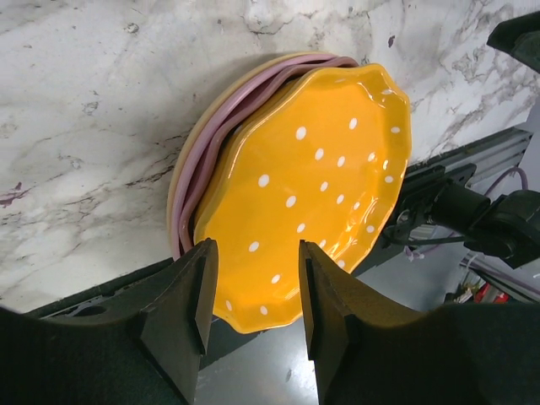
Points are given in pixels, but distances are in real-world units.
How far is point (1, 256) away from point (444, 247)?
2.136 ft

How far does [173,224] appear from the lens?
178 mm

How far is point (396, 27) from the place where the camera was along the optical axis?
27.7cm

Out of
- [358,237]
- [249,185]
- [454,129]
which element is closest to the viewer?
[249,185]

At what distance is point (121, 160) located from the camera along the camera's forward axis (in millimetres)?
189

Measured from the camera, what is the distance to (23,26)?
13.8 cm

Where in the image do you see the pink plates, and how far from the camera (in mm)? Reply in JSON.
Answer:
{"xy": [207, 135], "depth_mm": 166}

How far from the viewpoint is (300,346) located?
444 millimetres

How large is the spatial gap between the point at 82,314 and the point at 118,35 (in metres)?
0.144

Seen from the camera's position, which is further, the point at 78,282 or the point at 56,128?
the point at 78,282

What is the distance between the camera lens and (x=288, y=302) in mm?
269

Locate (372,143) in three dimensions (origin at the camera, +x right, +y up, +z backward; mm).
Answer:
(76, 48, -253)

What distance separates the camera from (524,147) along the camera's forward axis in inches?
25.31

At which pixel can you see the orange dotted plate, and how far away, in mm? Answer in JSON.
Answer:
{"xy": [313, 178], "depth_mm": 223}

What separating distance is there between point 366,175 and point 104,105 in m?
0.193

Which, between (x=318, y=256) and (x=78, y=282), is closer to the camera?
(x=318, y=256)

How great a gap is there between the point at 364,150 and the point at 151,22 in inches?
6.41

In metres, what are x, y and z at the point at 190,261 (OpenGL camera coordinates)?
(-0.028, -0.019, -0.111)

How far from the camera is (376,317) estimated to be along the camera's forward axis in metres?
0.064
